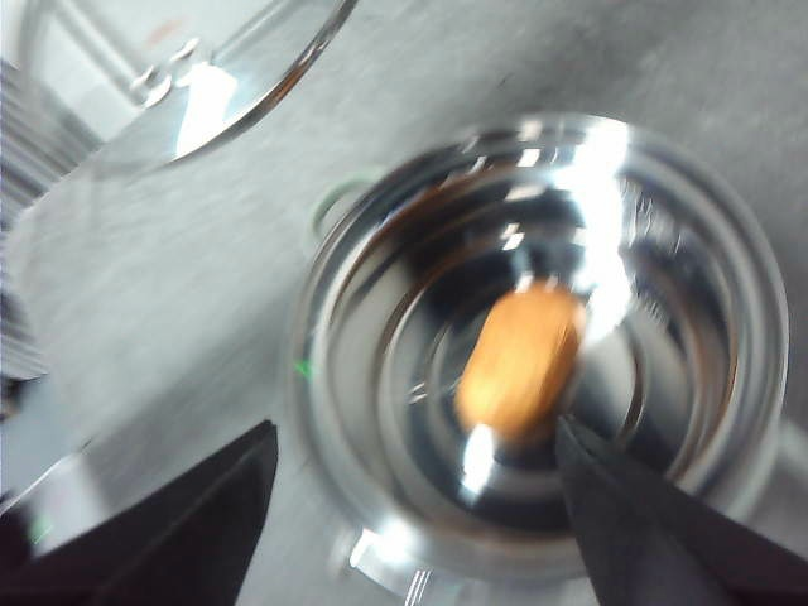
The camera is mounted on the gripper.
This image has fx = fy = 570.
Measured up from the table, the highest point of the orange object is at 10.4 cm.
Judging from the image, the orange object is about 8.8 cm long.
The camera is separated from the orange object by 30.1 cm.
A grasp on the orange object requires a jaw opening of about 5.2 cm.
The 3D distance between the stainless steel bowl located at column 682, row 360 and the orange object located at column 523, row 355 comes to 9.4 cm.
